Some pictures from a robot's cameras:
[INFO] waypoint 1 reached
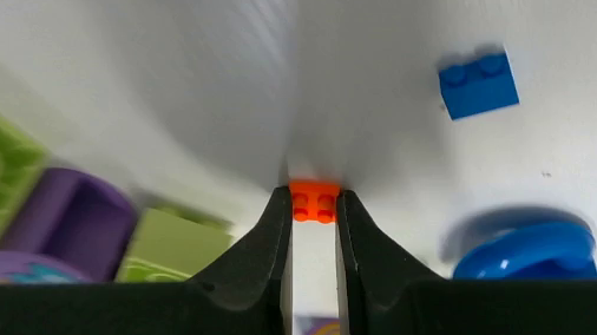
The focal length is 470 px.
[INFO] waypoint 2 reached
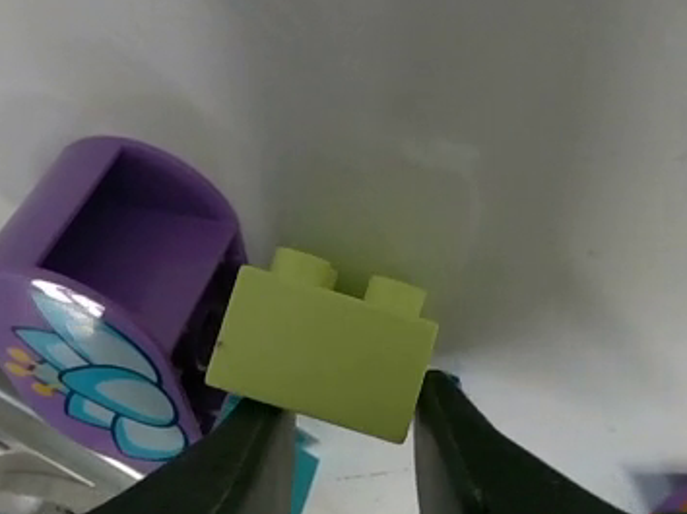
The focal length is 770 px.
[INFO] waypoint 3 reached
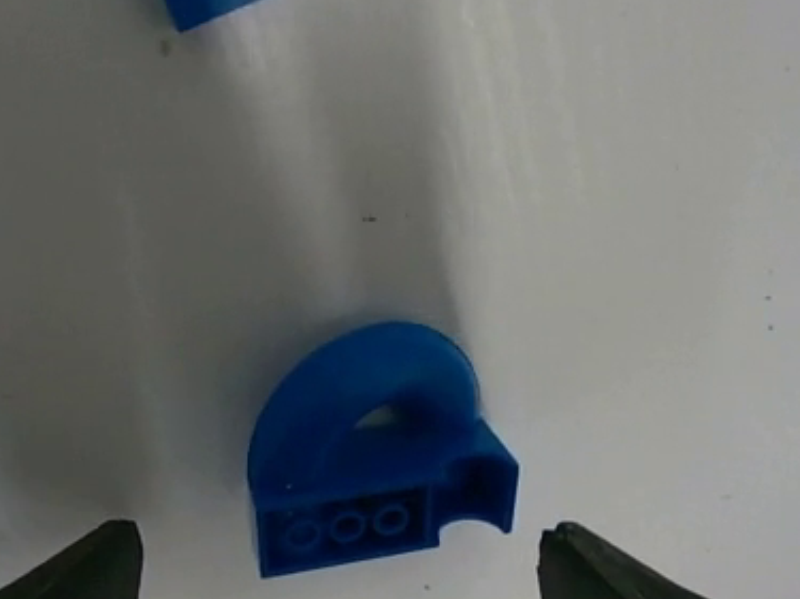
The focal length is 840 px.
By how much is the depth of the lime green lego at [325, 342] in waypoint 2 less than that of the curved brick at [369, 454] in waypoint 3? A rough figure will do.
3 centimeters
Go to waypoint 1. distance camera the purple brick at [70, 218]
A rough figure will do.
15 centimeters
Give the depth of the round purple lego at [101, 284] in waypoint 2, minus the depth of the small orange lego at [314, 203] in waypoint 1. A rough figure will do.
-3 centimeters
